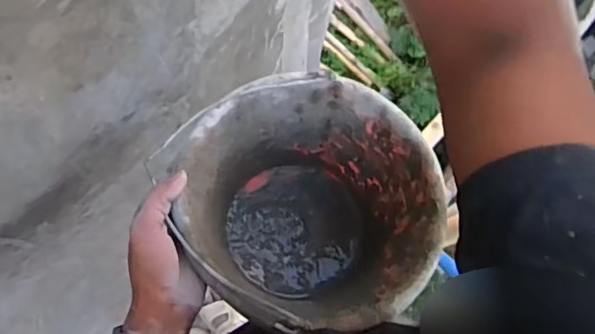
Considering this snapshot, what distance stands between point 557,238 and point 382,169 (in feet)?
1.047

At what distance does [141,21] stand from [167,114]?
185 mm

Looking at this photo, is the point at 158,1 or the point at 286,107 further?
the point at 286,107

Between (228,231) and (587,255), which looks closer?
(587,255)

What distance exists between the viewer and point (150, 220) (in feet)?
1.534

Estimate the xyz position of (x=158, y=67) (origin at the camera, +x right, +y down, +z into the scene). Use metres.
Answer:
(-0.143, -0.102, 0.559)

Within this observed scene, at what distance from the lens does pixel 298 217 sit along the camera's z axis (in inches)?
25.87

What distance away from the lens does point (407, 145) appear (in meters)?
0.543

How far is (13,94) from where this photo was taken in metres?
0.413

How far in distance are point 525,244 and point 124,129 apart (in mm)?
438

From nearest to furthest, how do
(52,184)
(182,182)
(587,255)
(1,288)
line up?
1. (587,255)
2. (182,182)
3. (52,184)
4. (1,288)

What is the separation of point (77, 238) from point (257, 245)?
23.9 centimetres

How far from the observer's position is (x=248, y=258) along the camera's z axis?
0.634m

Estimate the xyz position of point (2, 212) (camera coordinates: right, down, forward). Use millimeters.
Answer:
(-279, 44, 512)

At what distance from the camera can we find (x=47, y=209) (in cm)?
57.7

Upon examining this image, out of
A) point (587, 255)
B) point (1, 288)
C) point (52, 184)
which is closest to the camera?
point (587, 255)

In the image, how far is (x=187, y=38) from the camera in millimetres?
566

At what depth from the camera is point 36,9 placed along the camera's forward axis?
1.218 feet

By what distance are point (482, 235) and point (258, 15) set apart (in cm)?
45.8

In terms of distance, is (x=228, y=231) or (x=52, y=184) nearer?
(x=52, y=184)

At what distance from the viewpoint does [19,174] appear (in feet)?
1.606

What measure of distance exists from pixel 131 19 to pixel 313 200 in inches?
11.97

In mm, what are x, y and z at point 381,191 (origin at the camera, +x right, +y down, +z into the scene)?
(89, 26, 606)
